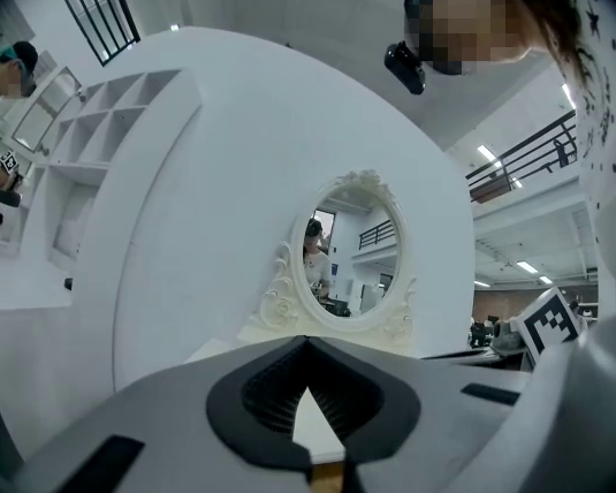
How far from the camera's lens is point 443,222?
2.829 feet

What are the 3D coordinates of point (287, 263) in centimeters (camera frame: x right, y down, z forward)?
(-7.6, 6.1, 63.2)

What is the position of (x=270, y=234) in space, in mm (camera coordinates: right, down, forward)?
(-151, -49, 683)

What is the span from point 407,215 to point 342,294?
0.516 metres

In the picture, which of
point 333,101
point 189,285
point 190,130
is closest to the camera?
point 189,285

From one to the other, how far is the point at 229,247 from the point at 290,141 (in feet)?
1.914

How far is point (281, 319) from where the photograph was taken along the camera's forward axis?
0.589 m

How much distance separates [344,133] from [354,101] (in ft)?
1.145

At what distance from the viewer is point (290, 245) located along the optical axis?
641 mm

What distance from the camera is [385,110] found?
0.984m

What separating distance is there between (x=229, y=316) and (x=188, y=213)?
45.8 centimetres

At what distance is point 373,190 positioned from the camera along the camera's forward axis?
766mm

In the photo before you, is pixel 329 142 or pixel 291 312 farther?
pixel 329 142

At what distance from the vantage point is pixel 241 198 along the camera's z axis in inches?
27.32

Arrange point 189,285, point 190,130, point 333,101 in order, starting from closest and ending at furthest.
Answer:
1. point 189,285
2. point 190,130
3. point 333,101

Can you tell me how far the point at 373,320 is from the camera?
64.6cm

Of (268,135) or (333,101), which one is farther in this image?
(333,101)

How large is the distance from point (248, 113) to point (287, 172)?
453 mm

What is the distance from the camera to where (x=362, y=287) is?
721 millimetres

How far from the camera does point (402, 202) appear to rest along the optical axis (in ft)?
2.696

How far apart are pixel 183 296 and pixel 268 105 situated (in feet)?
3.461

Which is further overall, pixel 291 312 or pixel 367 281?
pixel 367 281

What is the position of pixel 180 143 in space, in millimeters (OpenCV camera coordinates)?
(-650, -534, 703)
